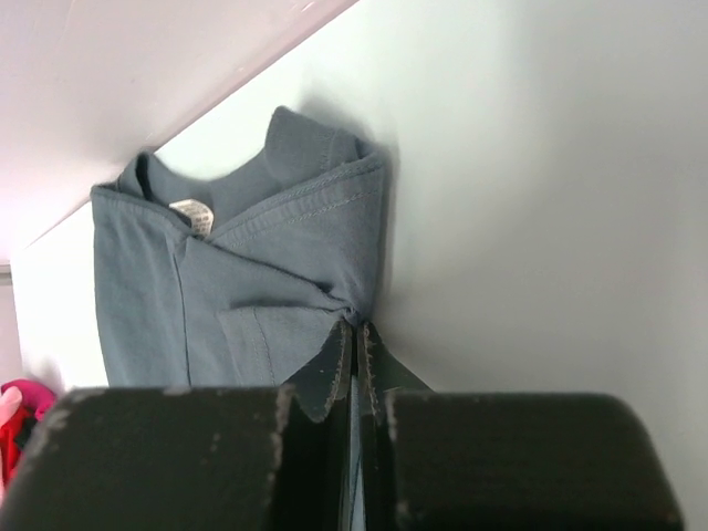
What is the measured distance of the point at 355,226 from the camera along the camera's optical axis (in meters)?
0.158

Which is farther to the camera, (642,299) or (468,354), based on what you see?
(468,354)

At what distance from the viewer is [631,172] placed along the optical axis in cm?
11.3

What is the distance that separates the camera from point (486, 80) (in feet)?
0.457

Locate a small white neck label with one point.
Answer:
[190,214]

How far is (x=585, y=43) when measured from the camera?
0.118m

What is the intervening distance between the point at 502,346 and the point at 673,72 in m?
0.094

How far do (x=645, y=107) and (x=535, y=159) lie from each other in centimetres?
3.2

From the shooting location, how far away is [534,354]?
0.442ft

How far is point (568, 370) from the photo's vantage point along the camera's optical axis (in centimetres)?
12.8

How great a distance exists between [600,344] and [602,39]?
90mm

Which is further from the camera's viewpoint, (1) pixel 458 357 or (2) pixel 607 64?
(1) pixel 458 357

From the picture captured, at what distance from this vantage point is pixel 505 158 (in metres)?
0.137

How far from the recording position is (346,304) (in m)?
0.155

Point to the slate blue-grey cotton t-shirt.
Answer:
(245,277)

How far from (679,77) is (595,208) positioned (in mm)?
38

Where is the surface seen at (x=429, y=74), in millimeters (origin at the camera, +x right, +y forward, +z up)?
(25, 152, 65)

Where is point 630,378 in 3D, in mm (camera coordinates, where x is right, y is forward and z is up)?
(79, 116, -39)
